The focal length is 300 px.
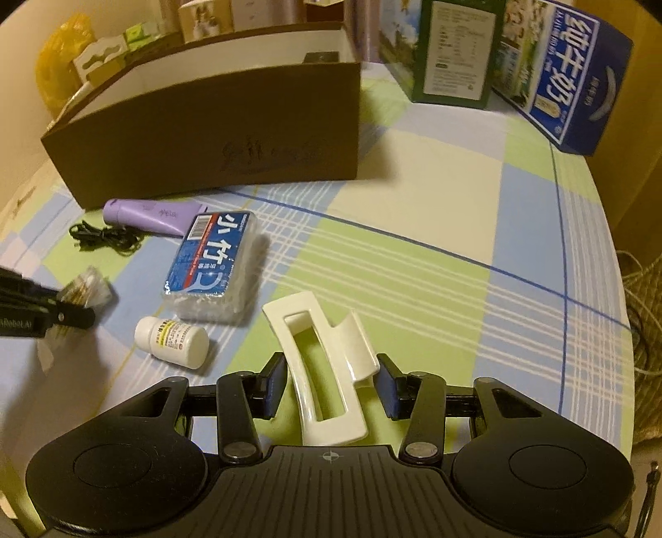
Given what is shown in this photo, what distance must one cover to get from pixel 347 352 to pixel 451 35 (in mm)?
422

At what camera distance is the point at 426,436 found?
6.3 centimetres

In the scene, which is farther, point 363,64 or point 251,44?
point 363,64

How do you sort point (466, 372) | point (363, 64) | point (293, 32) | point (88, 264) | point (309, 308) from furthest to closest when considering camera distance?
point (363, 64) → point (293, 32) → point (88, 264) → point (466, 372) → point (309, 308)

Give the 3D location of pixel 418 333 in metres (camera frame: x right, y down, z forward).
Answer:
(0.058, 0.031, 0.198)

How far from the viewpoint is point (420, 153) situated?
308 mm

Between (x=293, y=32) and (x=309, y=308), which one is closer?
(x=309, y=308)

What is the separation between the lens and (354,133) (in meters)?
0.24

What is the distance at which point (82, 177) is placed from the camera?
0.25m

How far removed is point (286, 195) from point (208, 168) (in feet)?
0.27

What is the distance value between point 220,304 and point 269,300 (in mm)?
39

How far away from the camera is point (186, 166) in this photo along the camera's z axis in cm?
25.8

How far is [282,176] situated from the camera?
0.28m

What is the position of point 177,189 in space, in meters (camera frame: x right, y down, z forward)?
(-0.157, -0.101, 0.281)

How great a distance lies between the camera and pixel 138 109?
19.7cm

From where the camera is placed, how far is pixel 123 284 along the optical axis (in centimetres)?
22.7

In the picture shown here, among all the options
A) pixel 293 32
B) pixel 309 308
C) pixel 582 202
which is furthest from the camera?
pixel 293 32

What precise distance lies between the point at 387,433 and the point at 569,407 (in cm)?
13.5

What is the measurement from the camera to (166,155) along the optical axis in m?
0.24

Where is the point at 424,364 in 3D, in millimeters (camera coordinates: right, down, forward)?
(60, 49, 185)

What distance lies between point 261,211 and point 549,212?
290 mm

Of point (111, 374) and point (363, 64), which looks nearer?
point (111, 374)
